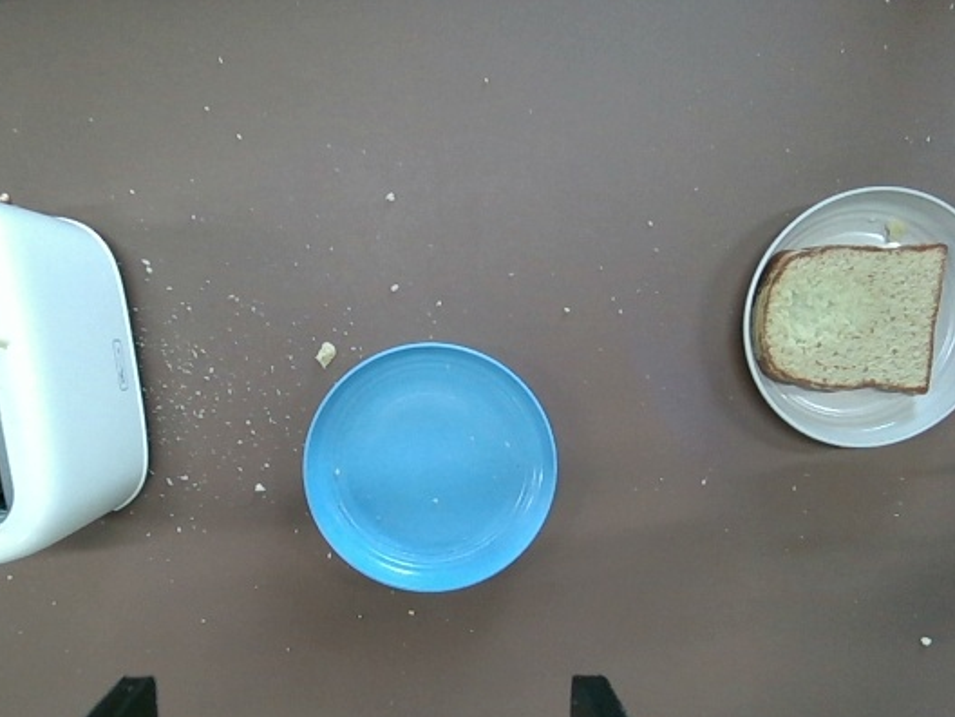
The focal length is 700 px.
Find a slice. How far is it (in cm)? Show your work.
Location: (845, 314)
Opposite edges: (757, 312), (936, 319)
Size in the image = √((936 - 757)² + (319 - 312)²) = 179 px
Physical size ≈ 14.1 cm
Distance = focal length × physical size / size in the image = 700 × 14.1 / 179 = 55.1 cm
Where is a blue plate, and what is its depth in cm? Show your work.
Location: (431, 458)
Opposite edges: (304, 468), (556, 468)
Size in the image = 556 - 304 = 252 px
Physical size ≈ 19.7 cm
Distance = focal length × physical size / size in the image = 700 × 19.7 / 252 = 54.7 cm
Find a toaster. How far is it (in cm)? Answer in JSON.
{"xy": [0, 296], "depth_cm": 39.3}
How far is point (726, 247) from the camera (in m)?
0.546
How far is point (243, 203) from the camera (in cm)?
54.1
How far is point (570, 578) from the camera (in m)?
0.584
